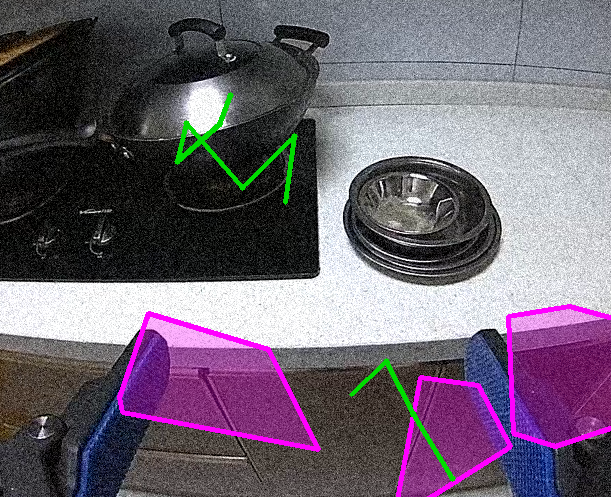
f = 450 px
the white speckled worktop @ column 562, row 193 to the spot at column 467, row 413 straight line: 281mm.
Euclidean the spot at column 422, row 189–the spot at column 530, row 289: 160mm.
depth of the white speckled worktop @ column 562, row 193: 444mm.
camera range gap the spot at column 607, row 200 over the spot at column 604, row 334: 76mm.
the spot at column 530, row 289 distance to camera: 353mm.
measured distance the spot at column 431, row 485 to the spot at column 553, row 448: 793mm.
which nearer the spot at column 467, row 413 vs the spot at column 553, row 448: The spot at column 553, row 448.
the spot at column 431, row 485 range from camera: 724mm.
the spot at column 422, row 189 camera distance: 455mm.
